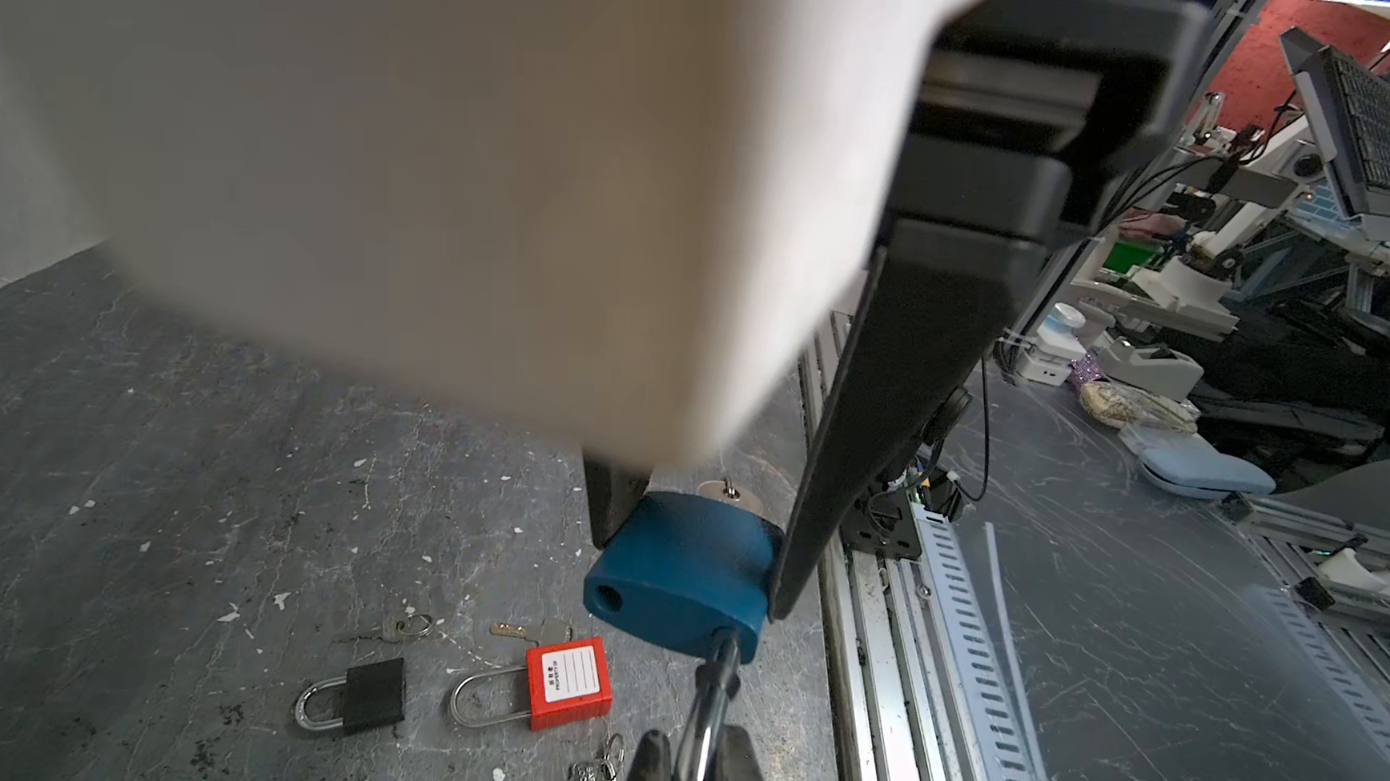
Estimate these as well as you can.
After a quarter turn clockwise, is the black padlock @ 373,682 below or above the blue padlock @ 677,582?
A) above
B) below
A)
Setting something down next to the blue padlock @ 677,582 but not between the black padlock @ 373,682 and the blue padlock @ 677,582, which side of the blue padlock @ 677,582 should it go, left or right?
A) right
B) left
A)
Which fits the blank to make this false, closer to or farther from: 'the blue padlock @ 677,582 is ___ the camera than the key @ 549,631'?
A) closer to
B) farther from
B)
